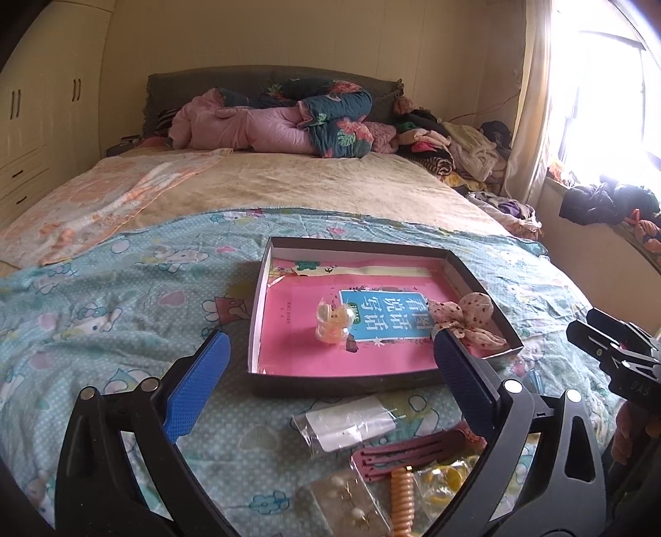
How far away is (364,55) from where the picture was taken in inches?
65.88

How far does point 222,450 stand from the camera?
0.145 metres

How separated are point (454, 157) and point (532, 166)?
2.126 ft

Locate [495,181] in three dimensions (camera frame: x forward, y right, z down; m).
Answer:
(1.554, 1.245, -0.614)

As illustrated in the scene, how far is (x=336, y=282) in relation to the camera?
34.7 centimetres

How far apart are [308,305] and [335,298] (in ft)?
0.121

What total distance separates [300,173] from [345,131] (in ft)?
1.585

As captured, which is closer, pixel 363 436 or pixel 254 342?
pixel 363 436

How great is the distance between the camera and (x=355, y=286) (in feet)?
1.133

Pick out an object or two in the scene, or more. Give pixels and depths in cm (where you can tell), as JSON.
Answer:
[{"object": "orange spiral tie", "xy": [403, 500]}, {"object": "white card", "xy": [351, 421], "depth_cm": 17.2}, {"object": "dotted fabric bow", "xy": [471, 318], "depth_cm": 27.6}, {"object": "maroon clip", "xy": [409, 452], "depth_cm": 16.2}, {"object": "shallow dark box", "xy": [258, 306], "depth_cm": 26.3}]

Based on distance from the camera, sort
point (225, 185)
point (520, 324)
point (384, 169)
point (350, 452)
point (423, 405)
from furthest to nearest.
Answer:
point (384, 169) > point (225, 185) > point (520, 324) > point (423, 405) > point (350, 452)

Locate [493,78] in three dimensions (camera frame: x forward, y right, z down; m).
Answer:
(1.588, 1.588, -1.797)

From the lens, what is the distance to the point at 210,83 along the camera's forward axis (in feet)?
4.789

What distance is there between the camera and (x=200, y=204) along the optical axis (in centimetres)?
51.0

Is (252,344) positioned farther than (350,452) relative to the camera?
Yes

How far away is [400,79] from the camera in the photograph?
1.725 meters

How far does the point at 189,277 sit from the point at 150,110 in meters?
2.138

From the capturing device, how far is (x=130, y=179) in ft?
2.202
